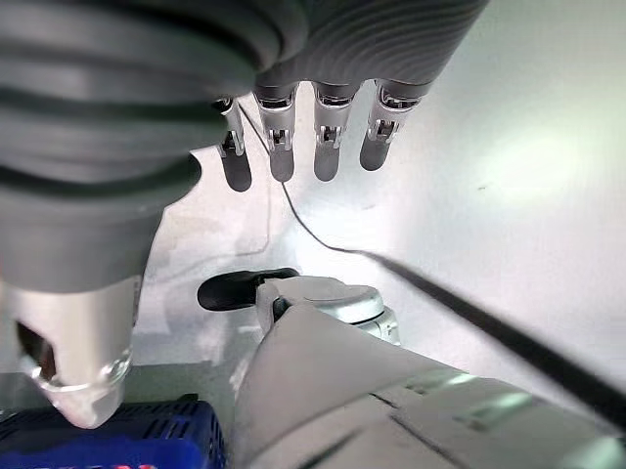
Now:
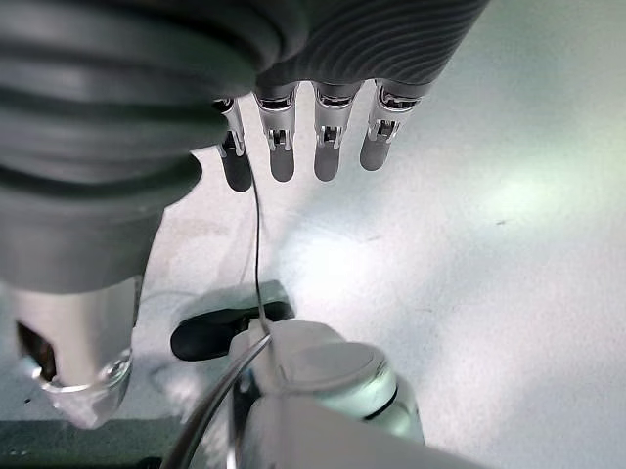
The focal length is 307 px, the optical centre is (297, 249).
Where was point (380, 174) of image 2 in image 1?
hidden
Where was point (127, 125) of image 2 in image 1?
on the gripper
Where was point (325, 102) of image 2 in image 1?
on the gripper
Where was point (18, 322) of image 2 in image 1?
on the gripper
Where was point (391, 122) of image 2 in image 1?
on the gripper
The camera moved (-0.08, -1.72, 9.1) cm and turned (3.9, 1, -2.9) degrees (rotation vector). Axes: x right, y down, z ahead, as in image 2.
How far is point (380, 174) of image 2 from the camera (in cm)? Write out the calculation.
Same point in image 1: hidden, so can't triangulate
Estimated depth ≈ 61.4 cm
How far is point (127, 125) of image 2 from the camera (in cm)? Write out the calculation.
Same point in image 1: it moves with the camera, so can't triangulate
Estimated depth ≈ 4.4 cm
